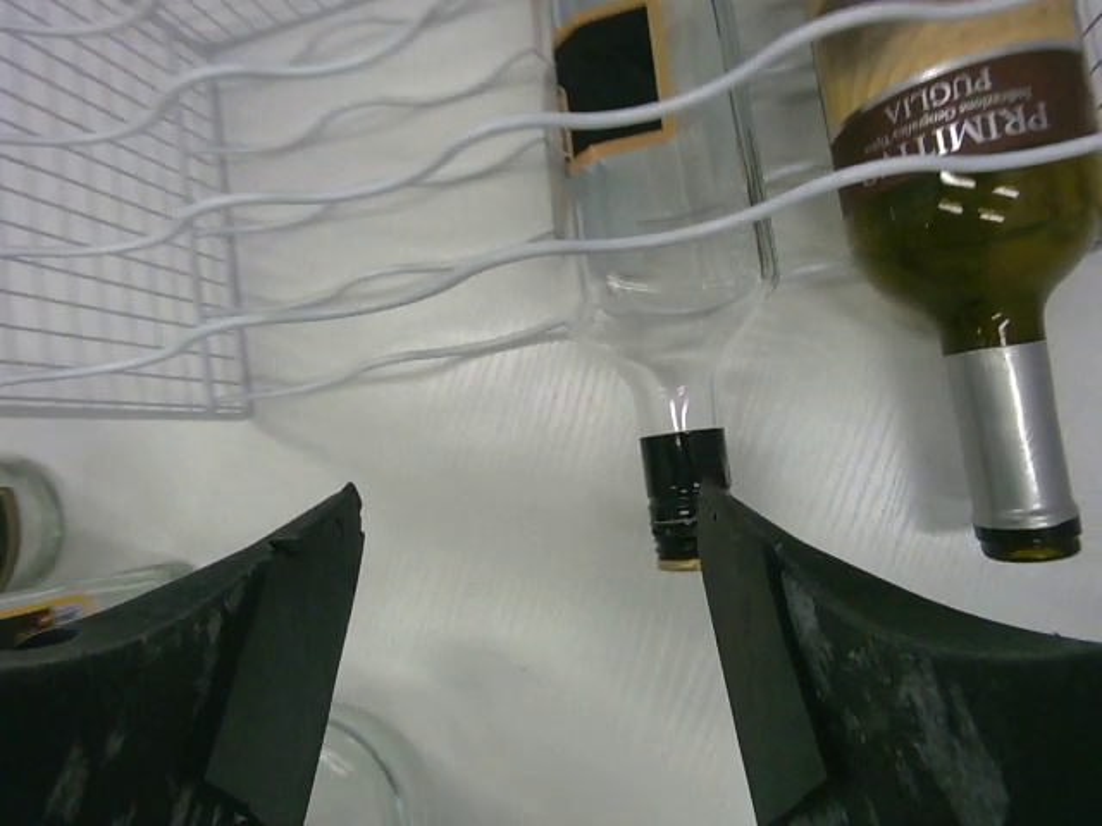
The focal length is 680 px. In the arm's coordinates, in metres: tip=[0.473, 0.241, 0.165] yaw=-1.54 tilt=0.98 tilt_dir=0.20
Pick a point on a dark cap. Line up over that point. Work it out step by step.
Dark cap: at (679, 460)
Spot straight below the gripper: (627, 492)
Gap right in the image: about 0.026 m
Gap up in the image: about 0.012 m
Image right, in the arm's axes = (cos(yaw), sin(yaw)) = (cos(-1.54), sin(-1.54)) = (0.031, -1.000)
Image up, in the arm's axes = (-sin(yaw), cos(yaw)) = (1.000, 0.031)
Move = gap right * image right + gap up * image up = 0.026 * (0.031, -1.000) + 0.012 * (1.000, 0.031) = (0.013, -0.026) m
New position = tip + move = (0.473, 0.241) + (0.013, -0.026) = (0.486, 0.215) m
Distance to move = sqrt(0.013^2 + (-0.026)^2) = 0.029 m
Lined up before moving (within 0.02 m)? 0.029 >= 0.02, so no
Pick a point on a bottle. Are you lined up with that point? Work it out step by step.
Bottle: at (973, 250)
Spot straight below the gripper: (627, 492)
Gap right in the image: about 0.118 m
Gap up in the image: about 0.075 m
Image right, in the arm's axes = (cos(yaw), sin(yaw)) = (cos(-1.54), sin(-1.54)) = (0.031, -1.000)
Image up, in the arm's axes = (-sin(yaw), cos(yaw)) = (1.000, 0.031)
Move = gap right * image right + gap up * image up = 0.118 * (0.031, -1.000) + 0.075 * (1.000, 0.031) = (0.079, -0.116) m
New position = tip + move = (0.473, 0.241) + (0.079, -0.116) = (0.552, 0.125) m
Distance to move = sqrt(0.079^2 + (-0.116)^2) = 0.140 m
Lined up (within 0.02 m)? 0.140 >= 0.02, so no
